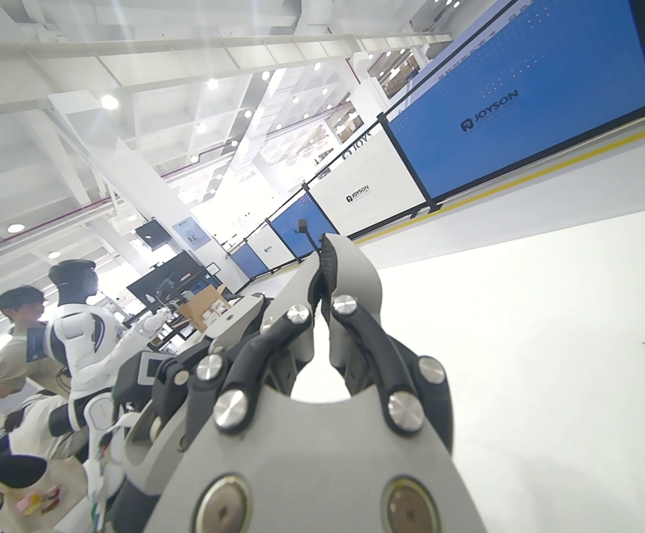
What is the direct line distance between the point at (456,416) and the point at (188,98)? Measure in metres.
5.81
how far is the point at (216,174) from the point at (115,287) in real life
Measure in metres.
3.46
What depth would a depth sensor at the camera report for the point at (583,494)? Measure in metres.
0.16
